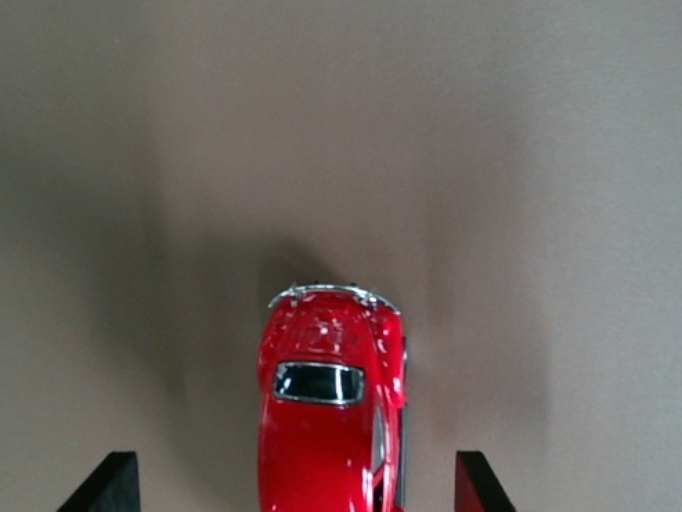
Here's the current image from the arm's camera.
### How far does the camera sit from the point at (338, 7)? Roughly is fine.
I'd say 6 inches.

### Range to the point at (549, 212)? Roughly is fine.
Roughly 6 inches.

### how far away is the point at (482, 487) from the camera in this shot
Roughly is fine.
It's 5 inches away.

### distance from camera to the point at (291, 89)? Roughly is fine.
Close to 6 inches.

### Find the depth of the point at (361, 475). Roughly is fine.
5 inches from the camera.

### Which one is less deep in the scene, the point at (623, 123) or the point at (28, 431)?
Closer: the point at (623, 123)

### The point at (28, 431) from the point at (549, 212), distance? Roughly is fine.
8 inches

